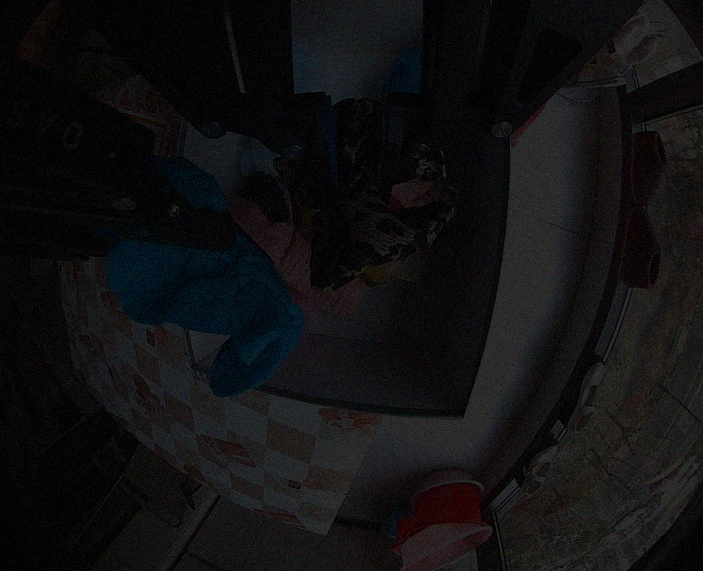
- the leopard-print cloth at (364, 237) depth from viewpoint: 3.1 inches.
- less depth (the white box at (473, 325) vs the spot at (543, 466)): The white box at (473, 325).
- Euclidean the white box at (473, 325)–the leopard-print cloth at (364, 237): 4.4 inches.
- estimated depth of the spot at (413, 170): 3.6 inches.
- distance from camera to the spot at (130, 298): 3.7 inches.
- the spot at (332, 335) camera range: 10.0 inches.
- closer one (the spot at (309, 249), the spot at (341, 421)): The spot at (309, 249).
